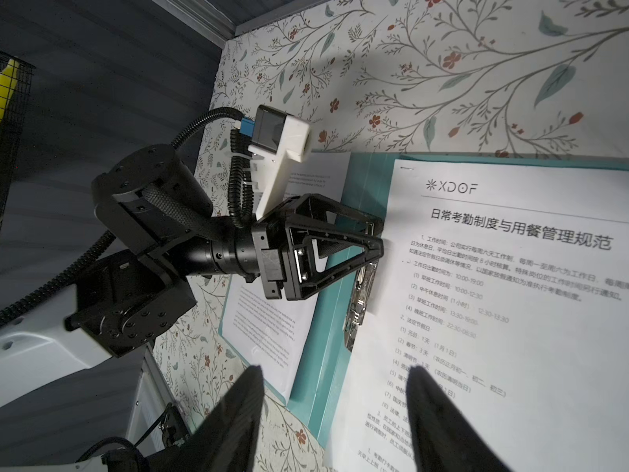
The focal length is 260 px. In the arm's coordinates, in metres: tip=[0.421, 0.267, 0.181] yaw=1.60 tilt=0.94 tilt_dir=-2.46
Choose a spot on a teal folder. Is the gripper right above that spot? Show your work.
Teal folder: at (324, 362)
Spot straight below the gripper: (458, 332)
Gap right in the image ≈ -0.152 m
Gap up in the image ≈ -0.044 m
Image right, in the arm's axes = (cos(yaw), sin(yaw)) = (cos(1.60), sin(1.60)) = (-0.029, 1.000)
Image up, in the arm's axes = (-sin(yaw), cos(yaw)) = (-1.000, -0.029)
Move = gap right * image right + gap up * image up = -0.152 * (-0.029, 1.000) + (-0.044) * (-1.000, -0.029) = (0.048, -0.151) m
Goal = tip + move = (0.421, 0.267) + (0.048, -0.151) = (0.469, 0.116) m
Distance to move = sqrt(0.048^2 + (-0.151)^2) = 0.158 m
Lined up (within 0.02 m)? 0.158 >= 0.02, so no
